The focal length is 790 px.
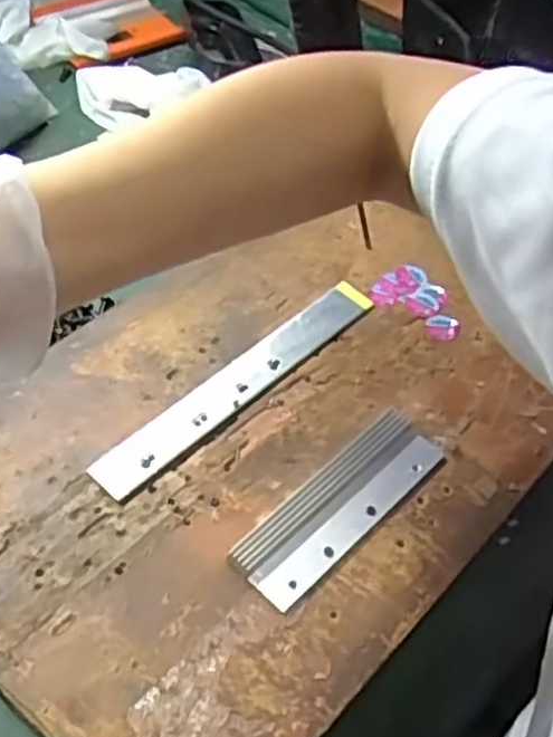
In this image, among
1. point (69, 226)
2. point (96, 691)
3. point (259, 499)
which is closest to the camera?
point (69, 226)

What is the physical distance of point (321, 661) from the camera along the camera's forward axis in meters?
0.362

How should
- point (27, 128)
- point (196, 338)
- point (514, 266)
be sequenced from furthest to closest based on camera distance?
point (27, 128) > point (196, 338) > point (514, 266)

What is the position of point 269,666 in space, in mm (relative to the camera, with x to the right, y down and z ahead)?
(-3, 136, 359)

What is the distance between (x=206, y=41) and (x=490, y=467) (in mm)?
467

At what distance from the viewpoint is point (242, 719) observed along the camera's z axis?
0.343 meters

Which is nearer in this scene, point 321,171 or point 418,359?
point 321,171

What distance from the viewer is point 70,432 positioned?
16.68 inches

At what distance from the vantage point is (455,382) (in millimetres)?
477

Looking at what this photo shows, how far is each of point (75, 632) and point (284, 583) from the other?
10.1 centimetres

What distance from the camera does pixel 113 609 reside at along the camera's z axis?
0.366 m

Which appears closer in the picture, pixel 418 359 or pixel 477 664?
pixel 477 664

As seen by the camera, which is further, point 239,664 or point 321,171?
point 239,664

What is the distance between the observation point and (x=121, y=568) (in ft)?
1.246

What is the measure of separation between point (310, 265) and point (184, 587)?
240 mm

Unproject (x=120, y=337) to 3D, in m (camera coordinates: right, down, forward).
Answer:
(-0.094, -0.018, 0.472)

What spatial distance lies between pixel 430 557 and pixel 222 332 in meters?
0.180

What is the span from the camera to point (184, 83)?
64.5cm

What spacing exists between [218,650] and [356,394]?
0.562 ft

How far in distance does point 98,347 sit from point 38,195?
0.227 meters

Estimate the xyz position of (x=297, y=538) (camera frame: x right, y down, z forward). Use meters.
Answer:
(0.010, 0.086, 0.397)

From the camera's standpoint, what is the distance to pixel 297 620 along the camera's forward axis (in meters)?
0.373

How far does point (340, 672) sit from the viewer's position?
360 millimetres
